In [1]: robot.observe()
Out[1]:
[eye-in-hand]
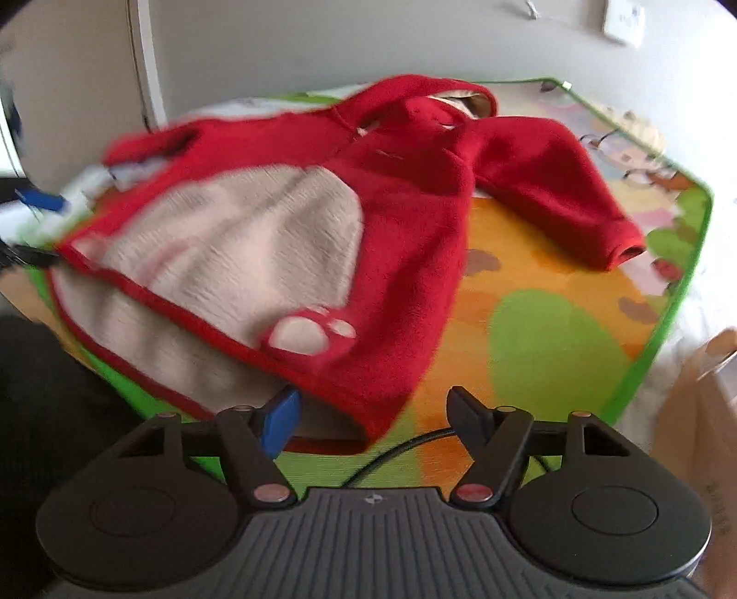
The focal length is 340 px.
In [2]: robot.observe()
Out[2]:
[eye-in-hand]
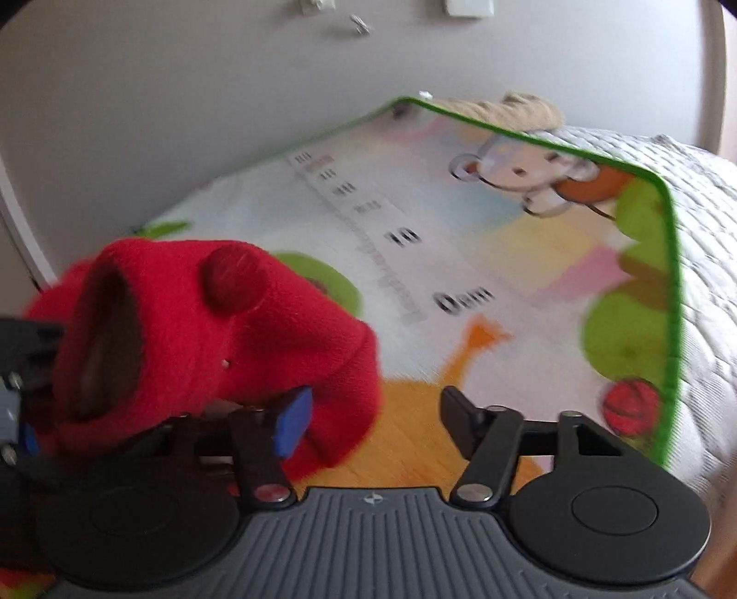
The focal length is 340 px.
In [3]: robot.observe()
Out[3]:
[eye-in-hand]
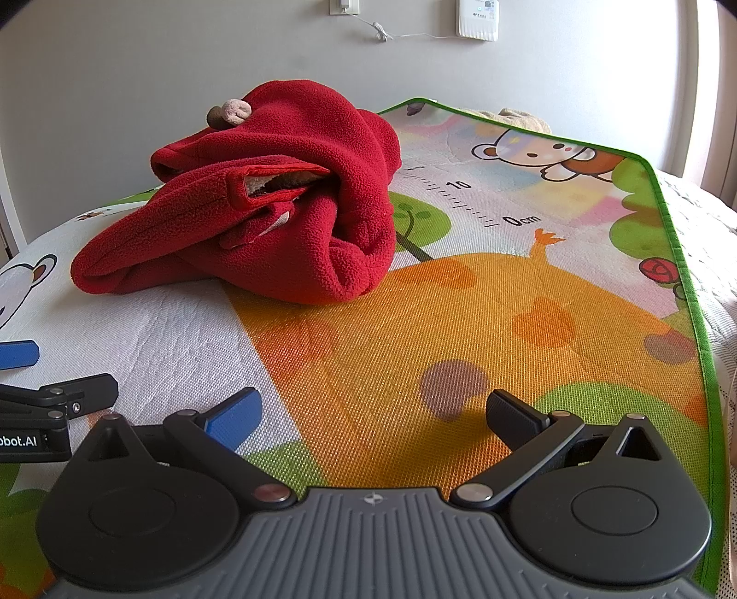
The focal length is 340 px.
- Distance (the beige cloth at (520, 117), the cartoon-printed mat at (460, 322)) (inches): 34.4
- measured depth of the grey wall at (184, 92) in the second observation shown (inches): 29.8
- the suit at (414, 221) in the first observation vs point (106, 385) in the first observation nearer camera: point (106, 385) in the first observation
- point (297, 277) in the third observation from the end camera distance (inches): 8.7
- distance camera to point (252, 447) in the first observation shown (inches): 2.9
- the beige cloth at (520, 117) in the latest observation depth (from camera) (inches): 30.8
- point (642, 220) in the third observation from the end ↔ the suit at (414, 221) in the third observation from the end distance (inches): 12.9
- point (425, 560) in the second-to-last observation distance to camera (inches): 1.6
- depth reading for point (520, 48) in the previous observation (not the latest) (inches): 27.0
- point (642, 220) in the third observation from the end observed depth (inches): 13.0
